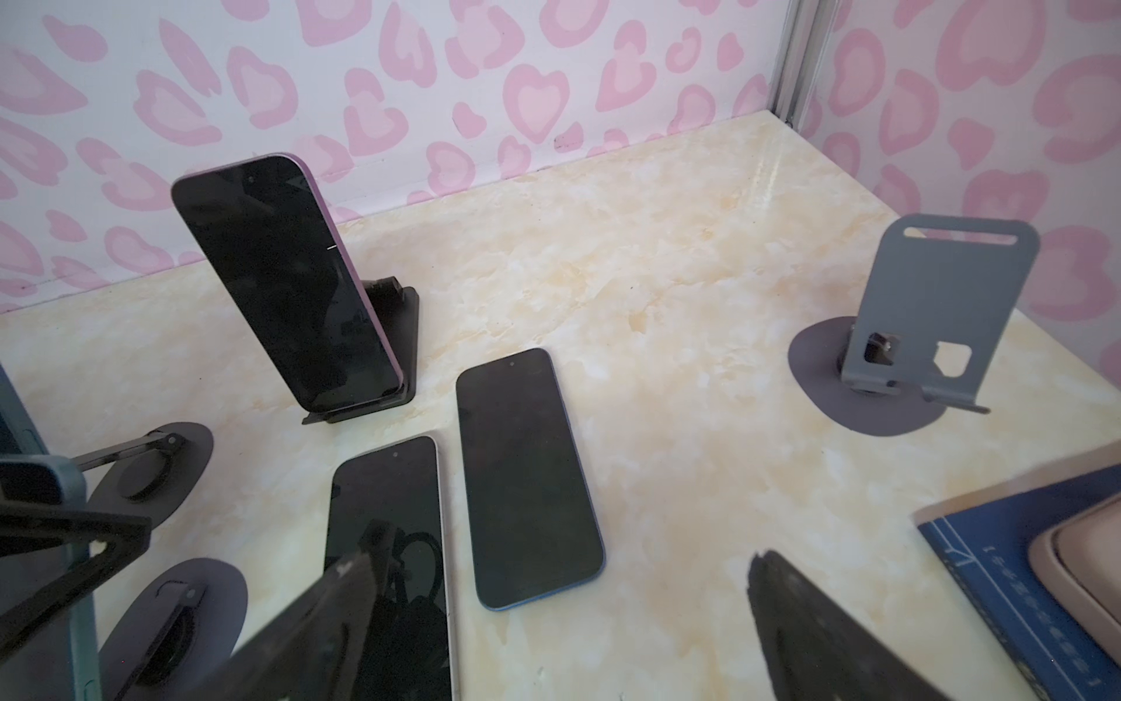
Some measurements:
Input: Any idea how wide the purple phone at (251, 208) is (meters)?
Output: Approximately 0.07 m.
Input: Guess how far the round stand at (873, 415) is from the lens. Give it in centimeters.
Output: Approximately 24 cm.
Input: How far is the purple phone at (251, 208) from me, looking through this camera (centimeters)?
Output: Approximately 21 cm.
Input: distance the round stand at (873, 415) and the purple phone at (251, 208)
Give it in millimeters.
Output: Approximately 372 mm.
